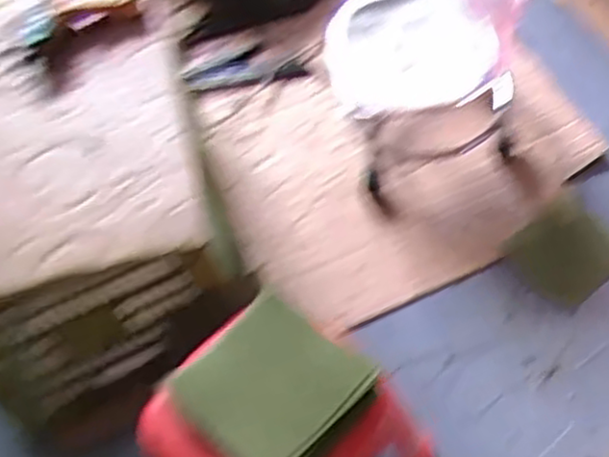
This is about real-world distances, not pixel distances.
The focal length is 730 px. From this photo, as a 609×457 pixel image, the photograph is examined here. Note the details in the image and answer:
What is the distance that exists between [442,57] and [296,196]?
1.204 feet

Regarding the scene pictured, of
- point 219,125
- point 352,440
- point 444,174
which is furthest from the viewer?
point 219,125

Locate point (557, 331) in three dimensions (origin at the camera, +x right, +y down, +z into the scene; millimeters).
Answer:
(419, 168, 1162)

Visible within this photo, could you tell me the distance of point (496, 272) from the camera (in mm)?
1247

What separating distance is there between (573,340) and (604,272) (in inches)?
5.60

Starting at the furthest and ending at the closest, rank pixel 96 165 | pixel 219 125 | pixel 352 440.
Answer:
1. pixel 219 125
2. pixel 96 165
3. pixel 352 440

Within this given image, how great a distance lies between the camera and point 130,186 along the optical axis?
104.7 centimetres

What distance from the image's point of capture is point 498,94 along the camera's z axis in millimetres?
1331

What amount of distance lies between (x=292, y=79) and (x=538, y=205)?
0.595 m

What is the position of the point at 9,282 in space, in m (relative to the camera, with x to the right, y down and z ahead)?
(-0.361, 0.072, 0.980)

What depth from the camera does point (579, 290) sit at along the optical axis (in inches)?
47.19

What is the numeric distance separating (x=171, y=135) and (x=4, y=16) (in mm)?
385

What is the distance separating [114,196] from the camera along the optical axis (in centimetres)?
103.9

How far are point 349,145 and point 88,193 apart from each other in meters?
0.572

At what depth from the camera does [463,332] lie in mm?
1192

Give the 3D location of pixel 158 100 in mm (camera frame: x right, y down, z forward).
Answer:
(-202, -177, 1129)

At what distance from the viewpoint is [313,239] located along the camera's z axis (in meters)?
1.354

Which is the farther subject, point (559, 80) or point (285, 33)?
point (285, 33)

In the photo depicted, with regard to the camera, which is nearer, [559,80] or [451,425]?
[451,425]

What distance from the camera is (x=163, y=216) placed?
100.6 cm

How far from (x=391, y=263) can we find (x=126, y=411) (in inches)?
19.81

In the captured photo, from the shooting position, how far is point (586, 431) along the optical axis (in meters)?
1.046

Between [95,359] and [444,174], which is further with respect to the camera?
[444,174]
